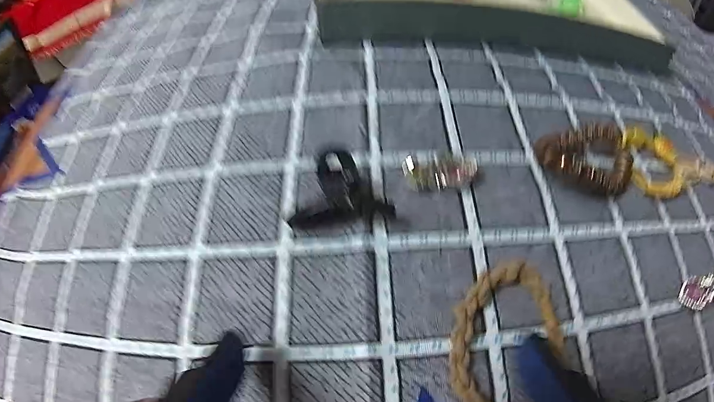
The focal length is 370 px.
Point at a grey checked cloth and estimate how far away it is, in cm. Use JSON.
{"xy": [204, 104], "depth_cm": 18.3}
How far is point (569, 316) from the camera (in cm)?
13.2
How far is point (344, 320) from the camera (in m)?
0.13
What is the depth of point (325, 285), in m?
0.14
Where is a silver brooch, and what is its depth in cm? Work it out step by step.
Location: (444, 172)
Endpoints: (404, 173), (478, 171)
Size in pixels = √((478 - 404)² + (173 - 171)²) = 74 px
Real size ≈ 3.4 cm
Depth = focal length · real size / size in pixels = 370 · 3.4 / 74 = 17.0 cm
